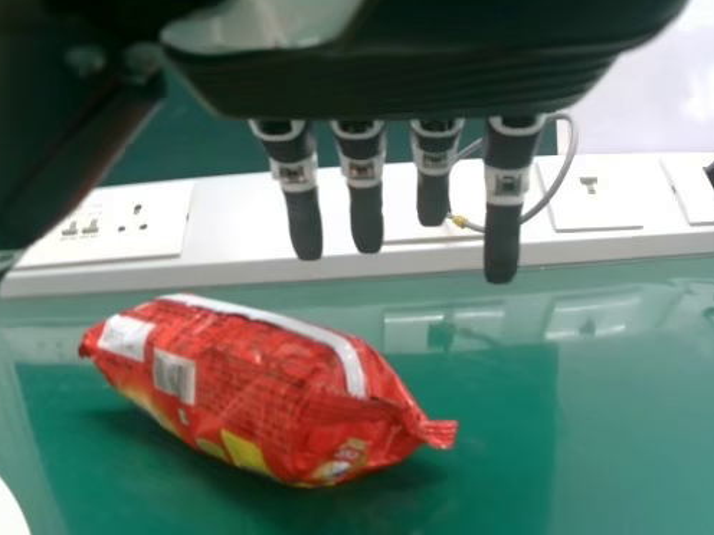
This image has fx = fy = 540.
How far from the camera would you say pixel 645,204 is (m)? The depth is 0.465 m.
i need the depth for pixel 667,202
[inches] Pixel 667,202 sits about 18.5 in away.
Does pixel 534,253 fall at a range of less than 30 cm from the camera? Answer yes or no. No
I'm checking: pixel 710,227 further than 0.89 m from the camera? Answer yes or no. No
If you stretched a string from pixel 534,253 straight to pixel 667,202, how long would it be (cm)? Somewhere around 16.0 cm.
